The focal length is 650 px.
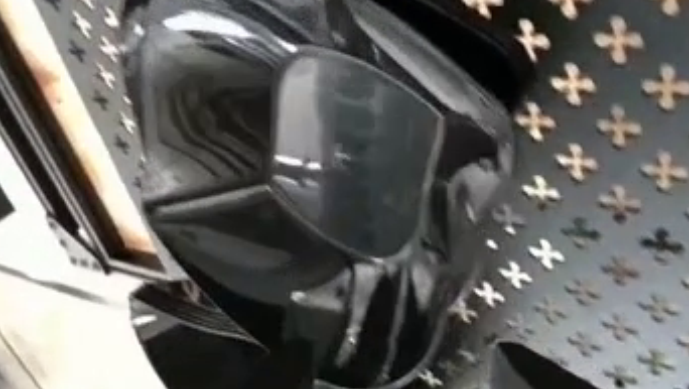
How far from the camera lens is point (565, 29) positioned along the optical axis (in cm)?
11.8

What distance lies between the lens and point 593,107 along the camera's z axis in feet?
0.404

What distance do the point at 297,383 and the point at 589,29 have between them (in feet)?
0.259

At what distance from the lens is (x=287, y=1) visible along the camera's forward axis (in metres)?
0.112

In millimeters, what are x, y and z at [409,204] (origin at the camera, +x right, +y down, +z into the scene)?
(11, 2, 113)

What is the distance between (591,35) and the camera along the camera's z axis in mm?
116

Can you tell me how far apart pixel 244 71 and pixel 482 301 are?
90 mm

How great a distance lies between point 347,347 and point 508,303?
5.0 centimetres

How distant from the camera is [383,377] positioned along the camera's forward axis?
14.1cm

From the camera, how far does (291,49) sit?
11.3cm

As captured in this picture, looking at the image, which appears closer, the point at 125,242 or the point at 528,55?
the point at 528,55

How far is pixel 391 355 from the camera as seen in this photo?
0.136m

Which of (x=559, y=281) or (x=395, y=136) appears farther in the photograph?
(x=559, y=281)

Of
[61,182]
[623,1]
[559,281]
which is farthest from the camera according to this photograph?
[61,182]

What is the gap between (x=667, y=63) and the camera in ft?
0.364

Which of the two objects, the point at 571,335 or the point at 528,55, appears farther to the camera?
the point at 571,335

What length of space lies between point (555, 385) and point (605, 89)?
6.0 cm

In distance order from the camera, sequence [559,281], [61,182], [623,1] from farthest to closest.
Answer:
[61,182], [559,281], [623,1]

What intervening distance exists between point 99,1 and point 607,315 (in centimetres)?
15.8

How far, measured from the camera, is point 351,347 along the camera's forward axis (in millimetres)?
137

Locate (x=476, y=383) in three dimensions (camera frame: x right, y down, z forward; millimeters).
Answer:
(33, 47, 159)

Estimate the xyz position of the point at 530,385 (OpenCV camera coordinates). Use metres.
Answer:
(0.025, 0.026, 0.085)

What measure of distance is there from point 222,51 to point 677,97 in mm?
80
